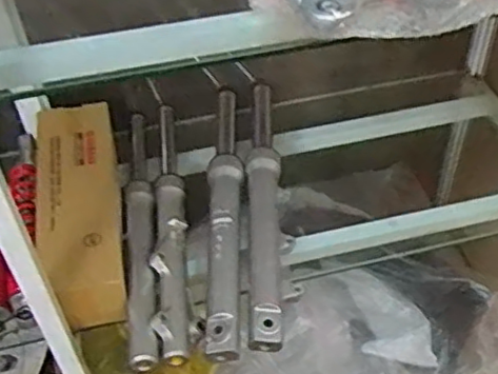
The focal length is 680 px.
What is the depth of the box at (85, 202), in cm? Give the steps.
Endpoints: (72, 107), (83, 330)
True size ≈ 30.7 cm
Size in pixels = √((83 - 72)² + (330 - 107)²) = 223 px
Depth = focal length × true size / size in pixels = 680 × 30.7 / 223 = 93.6 cm
